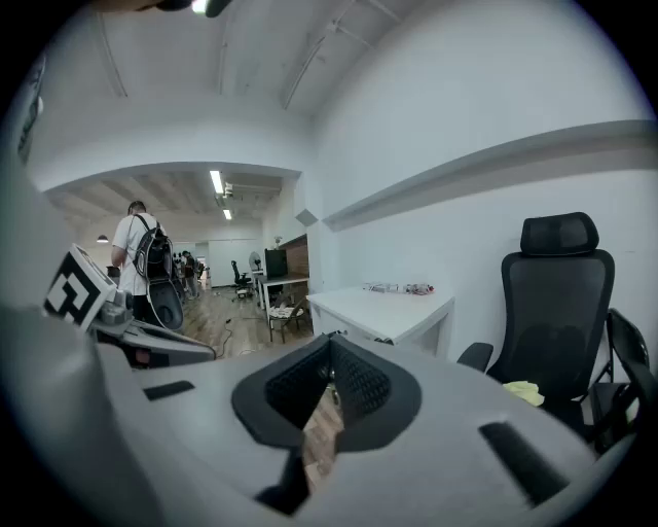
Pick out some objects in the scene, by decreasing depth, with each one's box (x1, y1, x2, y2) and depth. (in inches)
1. white fan: [249, 251, 261, 271], 209.5 in
2. black mesh office chair: [231, 260, 251, 286], 203.3 in
3. black monitor: [265, 249, 288, 278], 107.7 in
4. white table: [257, 274, 309, 328], 94.6 in
5. white table: [307, 287, 454, 355], 21.7 in

